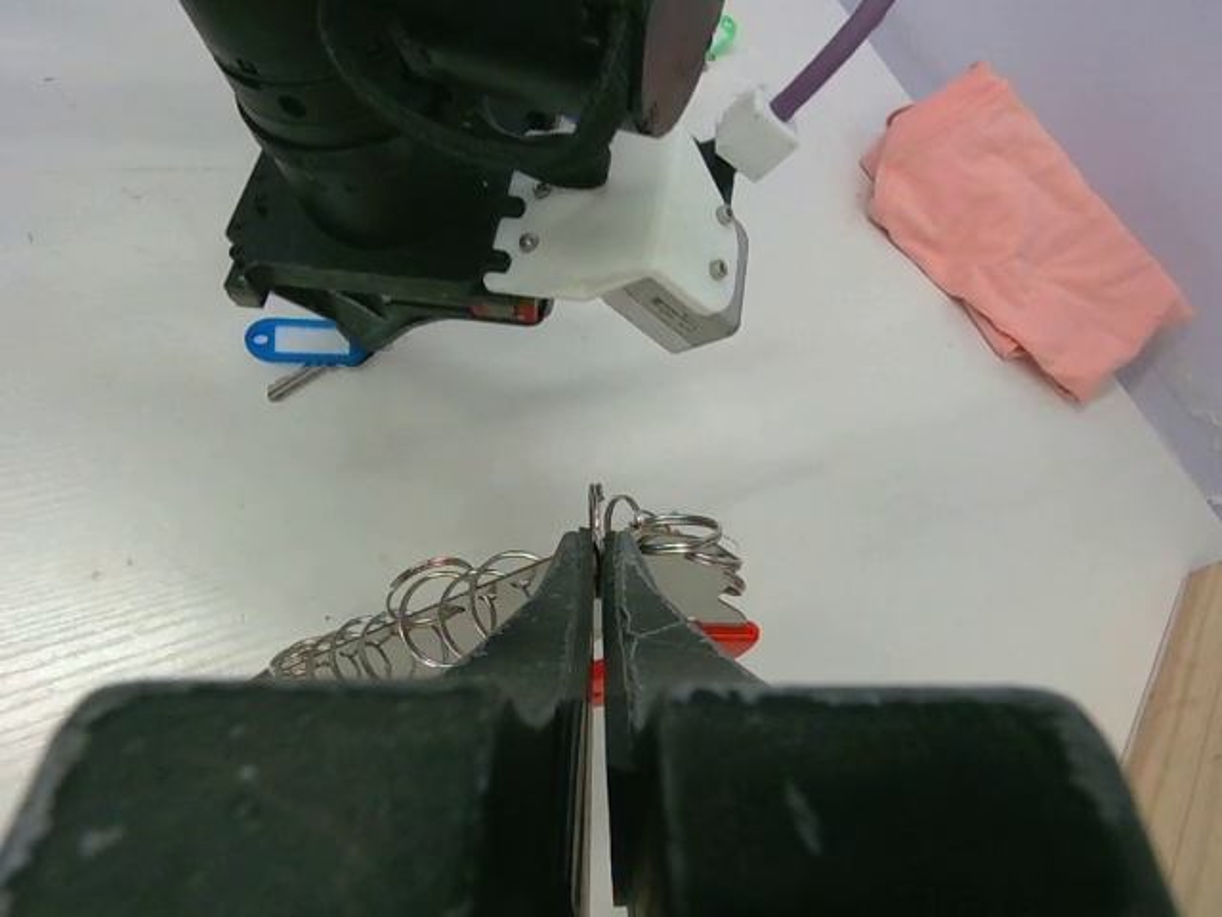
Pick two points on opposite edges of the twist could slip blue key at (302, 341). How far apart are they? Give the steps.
Real span: about 4.3 cm
Endpoints: (245, 338), (355, 344)
Span in pixels = sqrt((355 - 245)^2 + (344 - 338)^2) = 110 px
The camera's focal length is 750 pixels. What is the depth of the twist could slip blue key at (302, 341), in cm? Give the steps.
Depth = focal length * real span / span in pixels = 750 * 4.3 / 110 = 29.3 cm
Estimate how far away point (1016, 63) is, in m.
0.580
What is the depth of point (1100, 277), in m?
0.509
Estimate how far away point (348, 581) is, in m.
0.278
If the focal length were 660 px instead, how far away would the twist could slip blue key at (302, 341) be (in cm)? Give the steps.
Depth = focal length * real span / span in pixels = 660 * 4.3 / 110 = 25.8 cm
